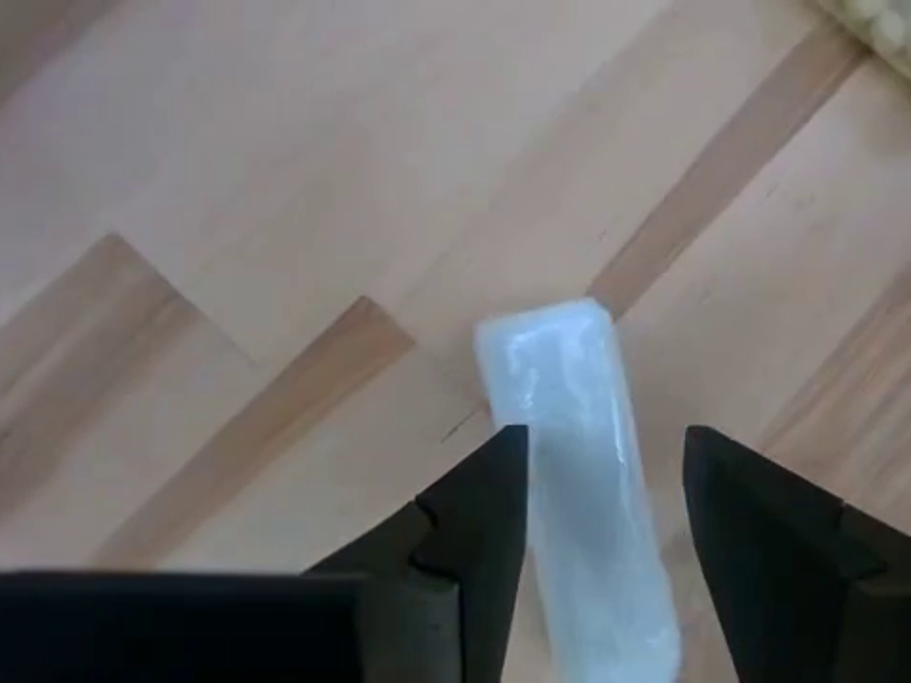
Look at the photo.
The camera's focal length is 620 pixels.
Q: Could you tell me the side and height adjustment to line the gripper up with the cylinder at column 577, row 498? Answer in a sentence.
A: Go 0.4 centimetres to the left and 2.1 centimetres down.
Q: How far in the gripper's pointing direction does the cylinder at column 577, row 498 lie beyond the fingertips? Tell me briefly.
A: Roughly 1.6 centimetres ahead of the tips.
